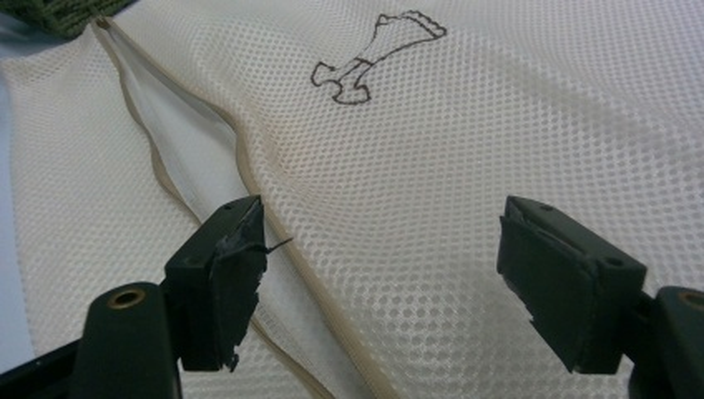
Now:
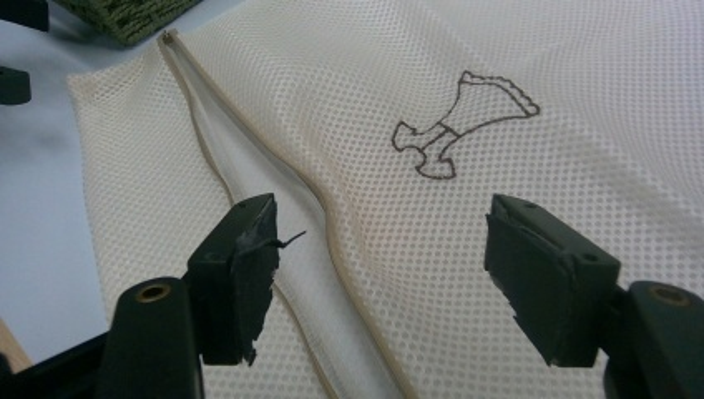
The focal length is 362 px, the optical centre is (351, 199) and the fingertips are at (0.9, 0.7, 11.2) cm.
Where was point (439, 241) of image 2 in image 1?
[355, 156]
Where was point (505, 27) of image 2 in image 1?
out of view
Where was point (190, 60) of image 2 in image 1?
[121, 36]
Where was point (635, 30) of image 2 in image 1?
out of view
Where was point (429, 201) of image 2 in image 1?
[344, 123]
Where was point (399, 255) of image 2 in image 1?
[314, 172]
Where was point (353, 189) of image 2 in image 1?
[273, 123]
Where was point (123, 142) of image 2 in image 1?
[55, 113]
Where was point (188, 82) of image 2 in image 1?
[119, 54]
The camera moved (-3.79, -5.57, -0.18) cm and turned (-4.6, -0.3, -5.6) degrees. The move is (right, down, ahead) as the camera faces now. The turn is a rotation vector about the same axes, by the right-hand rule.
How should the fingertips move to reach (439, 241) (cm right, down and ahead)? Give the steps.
In image 1: (355, 156)
Lens distortion: small
Without the rotation = (355, 156) rotated by (4.6, 0.3, 5.6) degrees = (363, 127)
Shift in y = 127 − 241 = -114 px
Pixels from centre = 127 − 199 = -72 px
Depth = (focal length × move down − pixels from centre × move ahead) ÷ shift = (362 × (-5.57) − (-72) × (-0.18)) ÷ (-114) = (-2016.34 − 12.96) ÷ (-114) = -2029.3 ÷ (-114) = 17.8 cm
Right of the camera = (x − centre x) × depth ÷ focal length = (439 − 351) × 17.8 ÷ 362 = 4.3 cm
Down from the camera = (y − centre y) × depth ÷ focal length = (241 − 199) × 17.8 ÷ 362 = 2.1 cm
Offset = (right, down, depth) − fingertips = (4.3, 2.1, 17.8) − (0.9, 0.7, 11.2) = (3.4, 1.4, 6.6) cm
If I closed now, would that point be between the fingertips? no
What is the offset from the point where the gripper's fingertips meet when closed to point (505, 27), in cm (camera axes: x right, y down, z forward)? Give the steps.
In image 1: out of view, so can't triangulate
Depth ≈ 24.6 cm
Right of the camera ≈ 10.6 cm
Down from the camera ≈ -11.8 cm
Offset = (right, down, depth) − fingertips = (10.6, -11.8, 24.6) − (0.9, 0.7, 11.2) = (9.7, -12.5, 13.4) cm
If I closed now, would that point be between the fingertips? no
